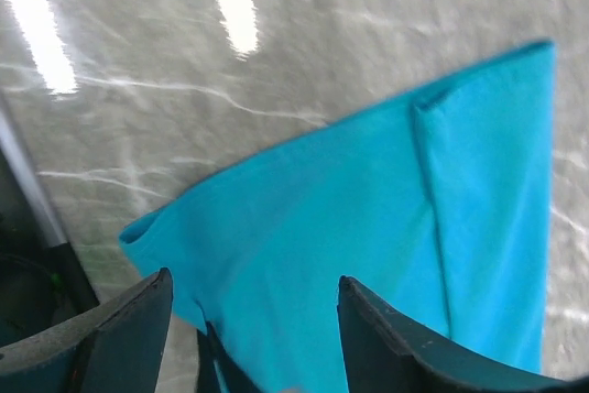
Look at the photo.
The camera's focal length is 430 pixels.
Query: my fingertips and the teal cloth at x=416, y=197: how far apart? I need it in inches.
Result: It measures 8.6 inches.
